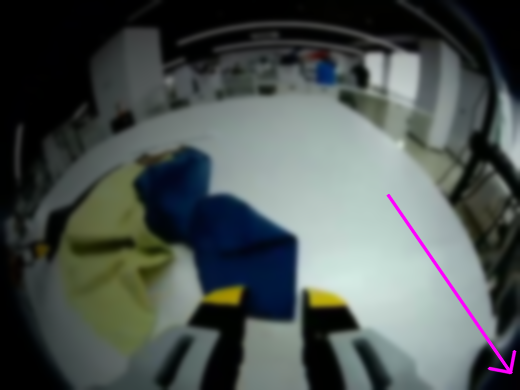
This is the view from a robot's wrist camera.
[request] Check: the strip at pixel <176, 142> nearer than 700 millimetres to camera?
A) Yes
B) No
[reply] A
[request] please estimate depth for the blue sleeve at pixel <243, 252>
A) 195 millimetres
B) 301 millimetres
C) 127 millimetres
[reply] C
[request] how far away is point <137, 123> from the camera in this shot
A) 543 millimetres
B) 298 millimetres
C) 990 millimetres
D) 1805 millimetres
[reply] D
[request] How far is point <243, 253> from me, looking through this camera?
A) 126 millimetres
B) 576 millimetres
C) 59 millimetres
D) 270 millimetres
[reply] A
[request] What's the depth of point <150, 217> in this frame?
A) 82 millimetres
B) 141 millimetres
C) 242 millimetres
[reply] B
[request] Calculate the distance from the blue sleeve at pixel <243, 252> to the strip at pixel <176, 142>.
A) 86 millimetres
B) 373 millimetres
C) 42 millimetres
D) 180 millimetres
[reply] B
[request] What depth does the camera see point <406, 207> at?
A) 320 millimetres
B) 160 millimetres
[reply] B
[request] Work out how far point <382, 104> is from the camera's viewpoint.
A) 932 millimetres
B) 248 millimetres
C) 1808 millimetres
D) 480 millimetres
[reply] C
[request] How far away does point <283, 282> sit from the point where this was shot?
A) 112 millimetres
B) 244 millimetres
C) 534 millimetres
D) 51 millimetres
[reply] A
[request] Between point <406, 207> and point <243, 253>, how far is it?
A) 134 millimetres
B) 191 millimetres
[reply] B
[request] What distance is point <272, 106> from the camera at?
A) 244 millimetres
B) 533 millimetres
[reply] B
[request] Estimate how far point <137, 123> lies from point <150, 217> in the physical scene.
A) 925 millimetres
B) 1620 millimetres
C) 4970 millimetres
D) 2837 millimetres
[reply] D
